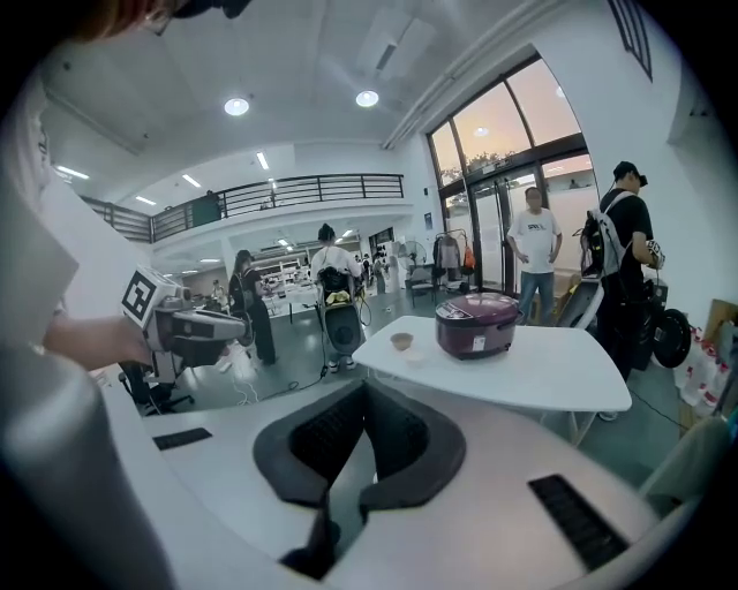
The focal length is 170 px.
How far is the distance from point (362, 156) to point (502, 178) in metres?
3.79

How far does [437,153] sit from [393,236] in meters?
2.84

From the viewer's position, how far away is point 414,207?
477.4cm

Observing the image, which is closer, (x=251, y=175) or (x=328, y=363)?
(x=328, y=363)

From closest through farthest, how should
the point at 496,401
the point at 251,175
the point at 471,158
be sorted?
the point at 496,401 < the point at 471,158 < the point at 251,175

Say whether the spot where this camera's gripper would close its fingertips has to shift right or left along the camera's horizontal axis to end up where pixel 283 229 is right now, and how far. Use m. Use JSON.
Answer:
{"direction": "left", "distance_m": 2.265}

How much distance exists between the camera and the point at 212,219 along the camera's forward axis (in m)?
3.39

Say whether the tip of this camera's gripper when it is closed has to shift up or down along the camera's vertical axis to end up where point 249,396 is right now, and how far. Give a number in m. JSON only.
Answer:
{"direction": "down", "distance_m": 1.084}

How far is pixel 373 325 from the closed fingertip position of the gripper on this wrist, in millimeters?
3020

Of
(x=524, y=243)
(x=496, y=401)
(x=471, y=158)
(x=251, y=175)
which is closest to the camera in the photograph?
(x=496, y=401)

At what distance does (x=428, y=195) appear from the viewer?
13.617 feet

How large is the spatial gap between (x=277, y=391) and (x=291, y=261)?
3987 millimetres

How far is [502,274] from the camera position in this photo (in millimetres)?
3122

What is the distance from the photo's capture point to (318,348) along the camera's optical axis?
2.49m

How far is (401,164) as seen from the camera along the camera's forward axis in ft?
15.31

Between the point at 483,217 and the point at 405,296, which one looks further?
the point at 405,296

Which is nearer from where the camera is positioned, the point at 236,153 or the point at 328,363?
the point at 328,363

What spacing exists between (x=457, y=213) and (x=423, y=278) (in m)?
1.89

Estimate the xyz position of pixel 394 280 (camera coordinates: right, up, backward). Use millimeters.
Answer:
(903, 394, -5592)

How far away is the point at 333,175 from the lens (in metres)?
4.27

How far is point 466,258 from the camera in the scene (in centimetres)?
350.1

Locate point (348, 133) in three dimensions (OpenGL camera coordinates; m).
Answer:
(-0.505, 4.454, -3.857)

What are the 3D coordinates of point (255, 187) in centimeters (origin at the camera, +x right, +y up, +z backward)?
(-289.2, 274.2, -368.2)

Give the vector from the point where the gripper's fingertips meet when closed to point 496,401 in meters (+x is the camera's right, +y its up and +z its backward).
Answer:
(0.430, -0.303, -0.333)

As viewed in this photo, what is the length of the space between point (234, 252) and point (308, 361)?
12.409ft

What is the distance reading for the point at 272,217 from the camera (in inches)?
151.80

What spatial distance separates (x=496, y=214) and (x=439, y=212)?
1.57m
